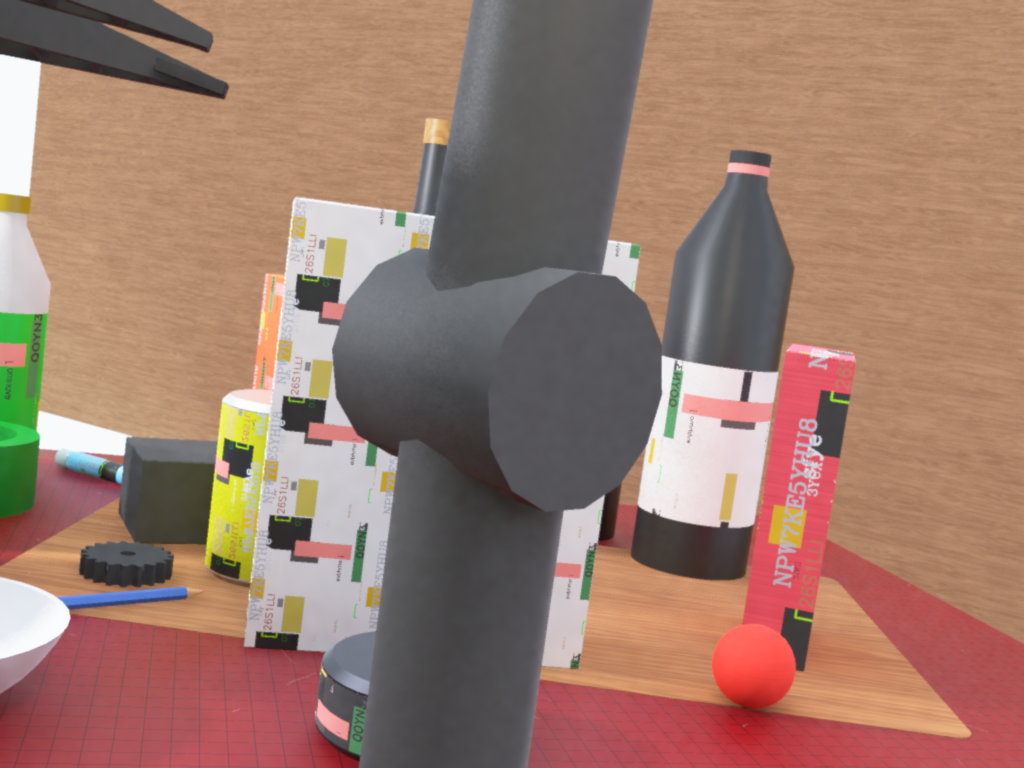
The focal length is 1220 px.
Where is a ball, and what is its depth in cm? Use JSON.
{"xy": [753, 666], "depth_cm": 61.3}
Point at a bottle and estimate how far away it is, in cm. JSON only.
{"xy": [716, 383], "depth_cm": 86.8}
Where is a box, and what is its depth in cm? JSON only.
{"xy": [167, 489], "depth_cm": 78.3}
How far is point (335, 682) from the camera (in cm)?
51.1
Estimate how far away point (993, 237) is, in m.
3.636
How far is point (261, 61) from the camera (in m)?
5.040
